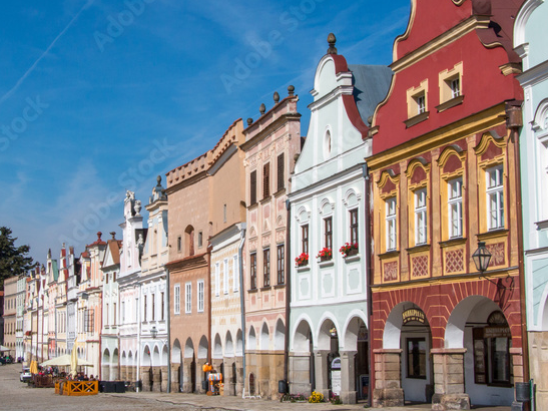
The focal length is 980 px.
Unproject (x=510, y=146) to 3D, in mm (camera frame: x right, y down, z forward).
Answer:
(5502, -1372, 23217)

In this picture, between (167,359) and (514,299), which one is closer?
(514,299)

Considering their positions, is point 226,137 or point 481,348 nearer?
point 481,348

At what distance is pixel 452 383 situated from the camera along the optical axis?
25515 millimetres

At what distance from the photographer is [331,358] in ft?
113

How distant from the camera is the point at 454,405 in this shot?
25276 mm

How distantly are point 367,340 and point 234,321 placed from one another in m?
12.0

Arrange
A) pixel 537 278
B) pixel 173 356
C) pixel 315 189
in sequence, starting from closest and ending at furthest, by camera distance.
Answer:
1. pixel 537 278
2. pixel 315 189
3. pixel 173 356

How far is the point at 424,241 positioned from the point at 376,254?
8.63ft

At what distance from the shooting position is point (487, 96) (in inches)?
954

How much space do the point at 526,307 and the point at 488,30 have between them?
702 cm

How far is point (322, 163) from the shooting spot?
33.7 metres

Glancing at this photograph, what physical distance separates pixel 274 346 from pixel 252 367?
2836 millimetres

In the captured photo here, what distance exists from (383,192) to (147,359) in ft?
116

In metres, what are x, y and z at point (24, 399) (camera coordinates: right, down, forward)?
(-12.58, 9.79, 48.89)

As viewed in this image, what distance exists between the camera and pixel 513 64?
23.3 metres

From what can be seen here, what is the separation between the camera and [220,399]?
130 ft

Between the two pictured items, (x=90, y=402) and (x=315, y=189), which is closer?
(x=315, y=189)

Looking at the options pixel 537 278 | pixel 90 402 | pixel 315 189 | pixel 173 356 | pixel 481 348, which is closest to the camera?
pixel 537 278

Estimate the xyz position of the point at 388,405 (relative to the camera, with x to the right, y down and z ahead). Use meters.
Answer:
(3.28, 5.77, 28.69)

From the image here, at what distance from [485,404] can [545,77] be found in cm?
942

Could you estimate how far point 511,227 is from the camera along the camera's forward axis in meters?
23.2

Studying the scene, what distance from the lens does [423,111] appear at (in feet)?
90.2
